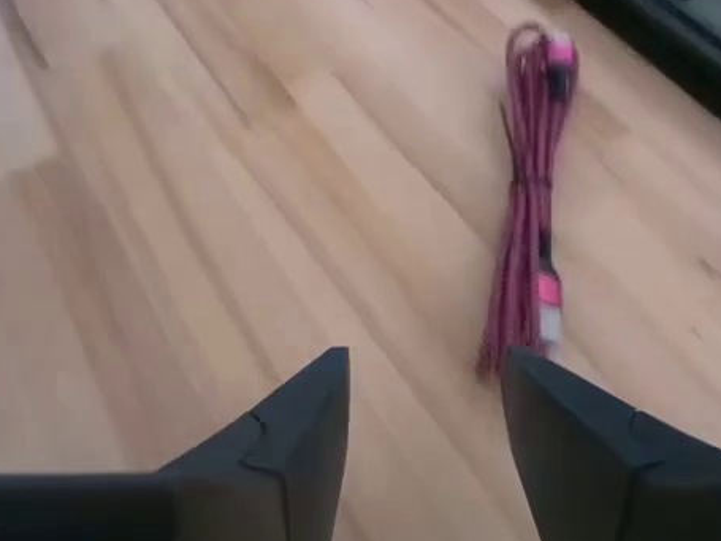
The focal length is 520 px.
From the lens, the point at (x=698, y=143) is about 21.6 centimeters away.
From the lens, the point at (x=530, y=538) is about 14.8 centimeters away.
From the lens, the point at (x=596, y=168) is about 21.1 centimeters away.
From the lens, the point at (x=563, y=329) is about 17.8 centimeters away.
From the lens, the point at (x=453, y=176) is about 21.0 centimeters away.
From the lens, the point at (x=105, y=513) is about 3.5 centimeters away.
